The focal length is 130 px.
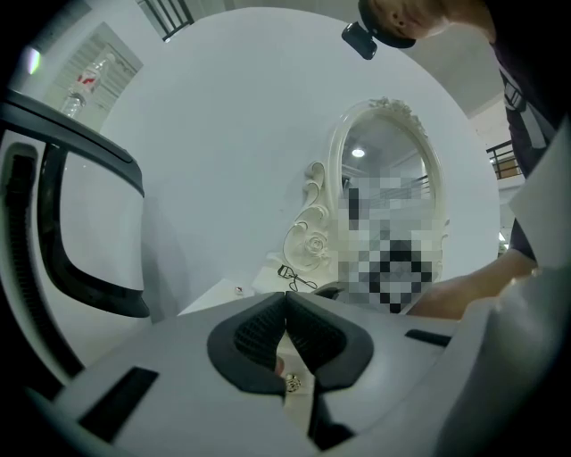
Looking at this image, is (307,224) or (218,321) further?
(307,224)

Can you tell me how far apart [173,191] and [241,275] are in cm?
39.9

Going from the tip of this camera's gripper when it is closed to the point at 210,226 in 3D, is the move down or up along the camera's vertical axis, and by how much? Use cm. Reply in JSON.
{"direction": "up", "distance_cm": 5.7}

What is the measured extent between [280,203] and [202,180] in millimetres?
284

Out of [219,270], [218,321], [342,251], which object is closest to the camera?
[218,321]

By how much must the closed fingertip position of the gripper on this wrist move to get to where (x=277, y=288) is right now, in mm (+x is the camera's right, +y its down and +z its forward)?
(-22, 69, 145)

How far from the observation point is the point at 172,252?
0.417 m

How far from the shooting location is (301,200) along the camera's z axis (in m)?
0.398

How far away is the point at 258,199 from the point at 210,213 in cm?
16.9

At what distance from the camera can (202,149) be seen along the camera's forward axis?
1.331 ft

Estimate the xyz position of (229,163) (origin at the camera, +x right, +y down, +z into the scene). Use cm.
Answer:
(-18.1, -20.9, 40.2)

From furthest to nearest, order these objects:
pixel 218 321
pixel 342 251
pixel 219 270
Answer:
pixel 219 270 → pixel 342 251 → pixel 218 321

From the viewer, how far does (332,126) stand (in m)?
0.372

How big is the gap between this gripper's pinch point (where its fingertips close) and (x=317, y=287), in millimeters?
237

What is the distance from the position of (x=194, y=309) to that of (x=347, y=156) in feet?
1.975

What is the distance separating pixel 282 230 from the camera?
15.77 inches

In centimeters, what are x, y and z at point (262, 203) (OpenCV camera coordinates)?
(-6.7, -7.4, 40.2)

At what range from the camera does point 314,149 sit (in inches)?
15.28

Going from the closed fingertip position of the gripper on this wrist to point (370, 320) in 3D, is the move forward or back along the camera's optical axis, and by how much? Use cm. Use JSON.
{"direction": "back", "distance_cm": 5.7}

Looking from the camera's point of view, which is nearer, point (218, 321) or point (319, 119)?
point (218, 321)

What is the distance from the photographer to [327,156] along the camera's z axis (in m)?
0.358

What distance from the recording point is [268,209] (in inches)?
15.81

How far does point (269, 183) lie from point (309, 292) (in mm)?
319

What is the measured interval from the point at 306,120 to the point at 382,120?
1.096ft

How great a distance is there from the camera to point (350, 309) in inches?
2.77

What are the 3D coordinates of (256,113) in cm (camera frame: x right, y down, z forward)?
(-10.1, -40.6, 39.3)

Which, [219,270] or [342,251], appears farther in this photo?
[219,270]
